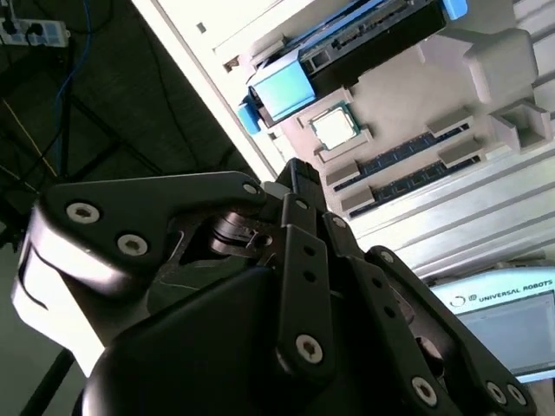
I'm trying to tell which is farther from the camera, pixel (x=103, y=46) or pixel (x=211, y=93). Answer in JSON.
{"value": "pixel (x=103, y=46)"}

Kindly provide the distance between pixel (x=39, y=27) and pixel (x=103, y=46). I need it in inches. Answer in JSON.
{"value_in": 7.6}

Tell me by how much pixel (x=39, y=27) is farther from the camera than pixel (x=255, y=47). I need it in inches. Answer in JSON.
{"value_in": 29.5}

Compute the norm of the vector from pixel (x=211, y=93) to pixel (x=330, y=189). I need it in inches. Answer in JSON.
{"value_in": 6.0}

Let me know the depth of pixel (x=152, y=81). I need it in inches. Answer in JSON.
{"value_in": 44.8}

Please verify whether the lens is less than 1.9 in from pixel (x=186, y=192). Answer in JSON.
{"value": false}

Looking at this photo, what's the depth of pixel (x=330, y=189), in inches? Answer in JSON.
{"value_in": 13.8}

